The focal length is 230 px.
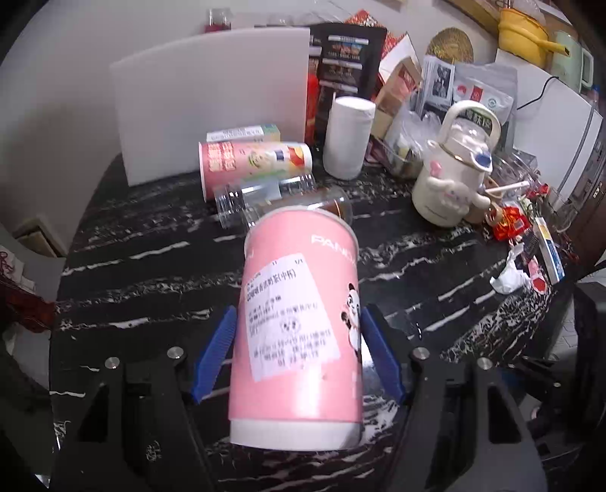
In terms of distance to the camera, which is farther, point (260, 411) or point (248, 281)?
point (248, 281)

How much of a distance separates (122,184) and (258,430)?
1.625 ft

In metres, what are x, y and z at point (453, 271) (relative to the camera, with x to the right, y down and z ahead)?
(0.220, 0.042, 0.276)

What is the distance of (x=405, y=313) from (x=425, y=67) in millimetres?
516

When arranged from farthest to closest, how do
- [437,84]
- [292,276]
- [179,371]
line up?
[437,84], [292,276], [179,371]

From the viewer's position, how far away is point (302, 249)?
0.13 metres

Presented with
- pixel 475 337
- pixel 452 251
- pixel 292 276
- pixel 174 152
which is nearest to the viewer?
pixel 292 276

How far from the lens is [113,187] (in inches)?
14.15

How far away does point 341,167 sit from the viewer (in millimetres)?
379

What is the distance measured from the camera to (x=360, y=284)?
26.0 cm

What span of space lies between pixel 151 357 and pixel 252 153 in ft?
0.93

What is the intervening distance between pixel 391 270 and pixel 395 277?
0.01 m

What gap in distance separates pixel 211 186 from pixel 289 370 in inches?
10.34

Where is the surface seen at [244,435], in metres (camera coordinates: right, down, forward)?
(-0.022, 0.077, 0.067)

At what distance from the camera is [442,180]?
0.26 m

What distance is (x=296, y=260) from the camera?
123 mm

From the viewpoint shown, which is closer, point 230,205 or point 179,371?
point 179,371

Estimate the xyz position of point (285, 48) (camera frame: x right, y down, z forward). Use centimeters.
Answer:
(-2.1, -30.8, 27.4)

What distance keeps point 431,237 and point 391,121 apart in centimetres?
23.8

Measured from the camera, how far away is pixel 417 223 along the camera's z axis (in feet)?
1.10

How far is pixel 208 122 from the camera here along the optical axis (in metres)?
0.34

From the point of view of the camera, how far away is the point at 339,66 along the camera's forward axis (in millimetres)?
353

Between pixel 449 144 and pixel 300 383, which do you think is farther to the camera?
pixel 449 144
